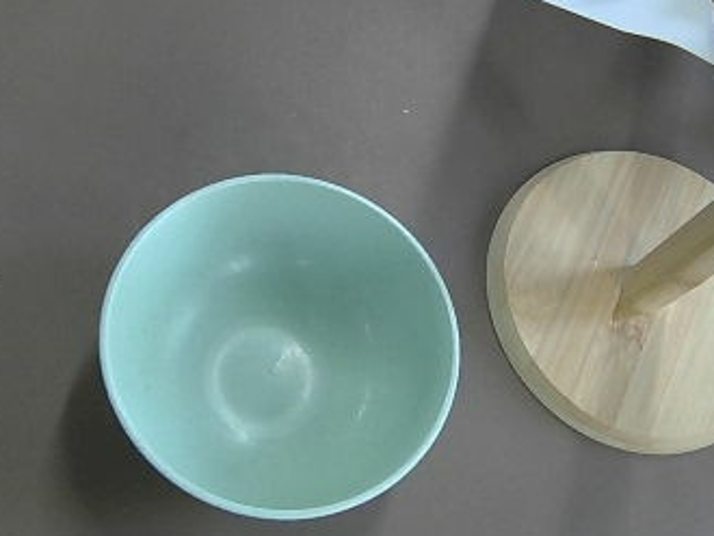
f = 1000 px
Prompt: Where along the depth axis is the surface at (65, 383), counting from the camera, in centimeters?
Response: Approx. 40.6 cm.

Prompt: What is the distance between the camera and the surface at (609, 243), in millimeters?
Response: Approx. 471 mm.

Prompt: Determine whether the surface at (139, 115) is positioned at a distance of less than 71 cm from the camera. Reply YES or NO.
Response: YES.

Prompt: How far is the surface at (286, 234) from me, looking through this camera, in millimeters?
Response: Approx. 409 mm.

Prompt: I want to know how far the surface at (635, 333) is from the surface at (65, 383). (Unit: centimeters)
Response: Approx. 25.0 cm.

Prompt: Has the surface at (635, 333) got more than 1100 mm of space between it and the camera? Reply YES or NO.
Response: NO.

